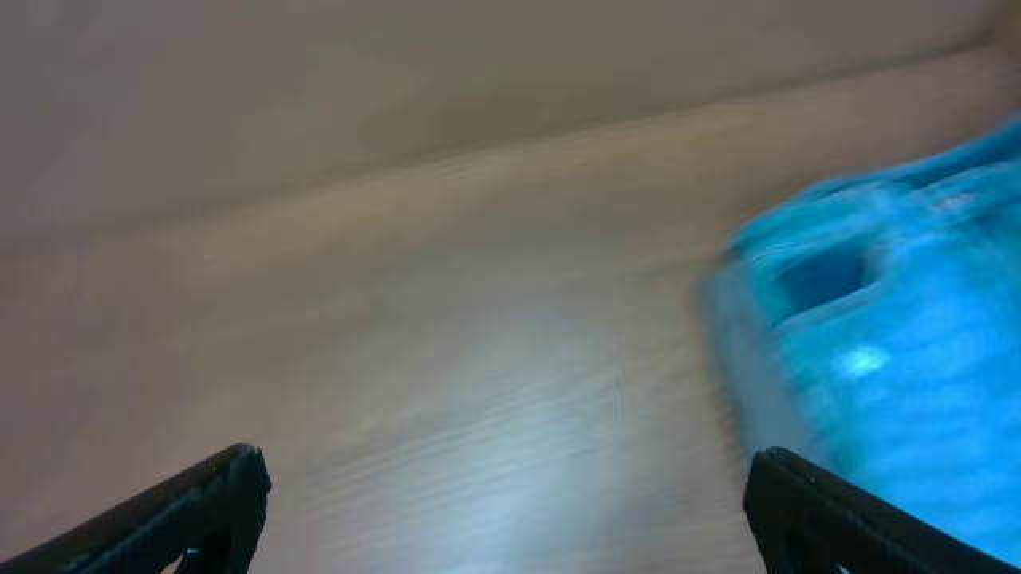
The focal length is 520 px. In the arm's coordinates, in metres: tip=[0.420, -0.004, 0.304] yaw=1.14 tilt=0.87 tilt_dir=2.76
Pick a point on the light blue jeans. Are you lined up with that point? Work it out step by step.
Light blue jeans: at (902, 303)
Going straight down, the gripper lands at: (536, 514)
Offset right in the image ≈ 0.269 m
Offset up in the image ≈ 0.139 m
Image right, in the arm's axes = (cos(yaw), sin(yaw)) = (cos(1.14), sin(1.14)) = (0.418, 0.909)
Image up, in the arm's axes = (-sin(yaw), cos(yaw)) = (-0.909, 0.418)
Move = offset right × image right + offset up × image up = 0.269 × (0.418, 0.909) + 0.139 × (-0.909, 0.418) = (-0.014, 0.303) m
Goal = tip + move = (0.420, -0.004) + (-0.014, 0.303) = (0.406, 0.299) m
Distance to move = √((-0.014)² + 0.303²) = 0.303 m
Lined up (within 0.02 m)? 0.303 ≥ 0.02, so no
